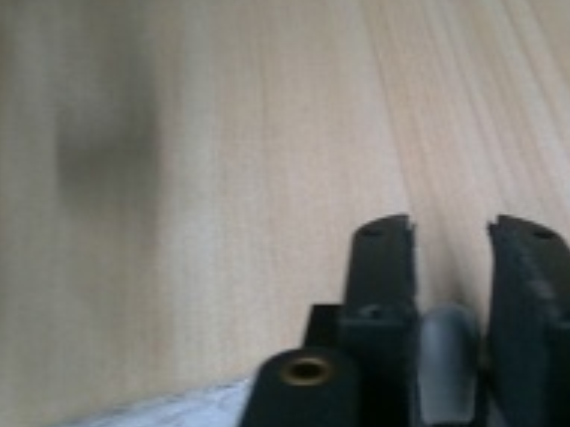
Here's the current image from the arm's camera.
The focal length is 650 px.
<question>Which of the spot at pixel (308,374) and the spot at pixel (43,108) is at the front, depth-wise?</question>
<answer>the spot at pixel (308,374)</answer>
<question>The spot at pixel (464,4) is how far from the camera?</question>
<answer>14.3 cm</answer>
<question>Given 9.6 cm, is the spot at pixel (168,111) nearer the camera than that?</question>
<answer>no</answer>
